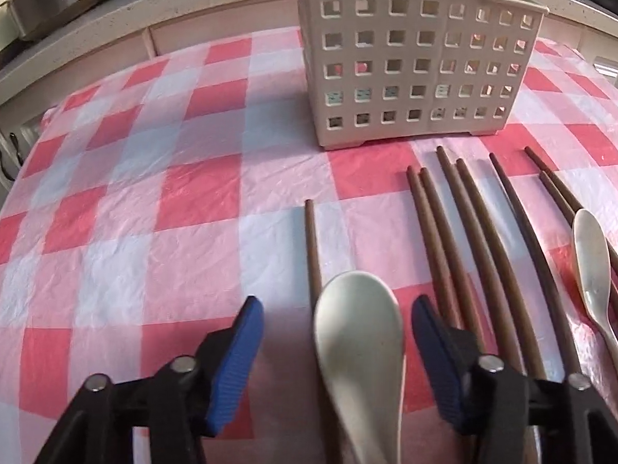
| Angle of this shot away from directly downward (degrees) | 35 |
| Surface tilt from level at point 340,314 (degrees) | 19 |
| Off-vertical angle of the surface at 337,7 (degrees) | 1 |
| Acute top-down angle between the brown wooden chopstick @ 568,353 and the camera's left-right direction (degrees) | 74 |
